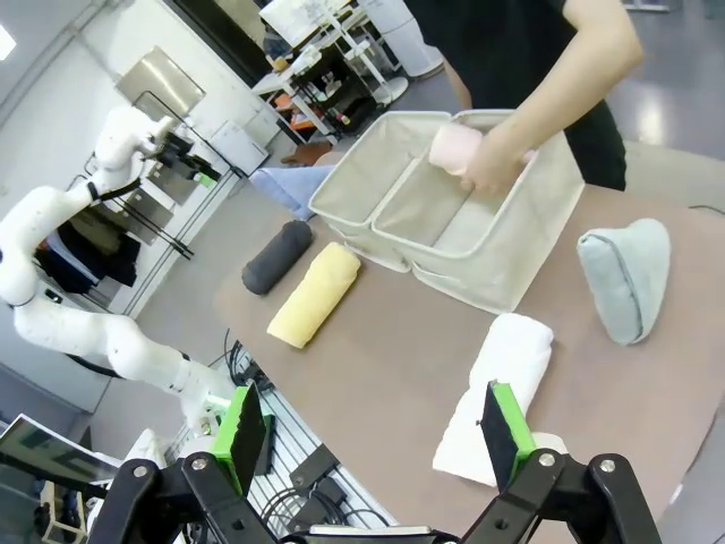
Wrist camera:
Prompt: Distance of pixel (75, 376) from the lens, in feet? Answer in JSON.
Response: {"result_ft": 12.2}

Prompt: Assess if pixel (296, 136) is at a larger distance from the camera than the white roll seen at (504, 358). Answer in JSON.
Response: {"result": true}

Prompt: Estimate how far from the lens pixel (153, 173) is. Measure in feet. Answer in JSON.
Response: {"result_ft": 12.4}

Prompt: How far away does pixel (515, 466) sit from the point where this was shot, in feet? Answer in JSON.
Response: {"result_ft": 0.3}

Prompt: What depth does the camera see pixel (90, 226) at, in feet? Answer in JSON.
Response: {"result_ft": 11.1}

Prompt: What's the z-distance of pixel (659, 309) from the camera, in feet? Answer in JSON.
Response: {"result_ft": 1.4}

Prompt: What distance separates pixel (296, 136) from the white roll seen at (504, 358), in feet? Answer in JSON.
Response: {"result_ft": 12.2}

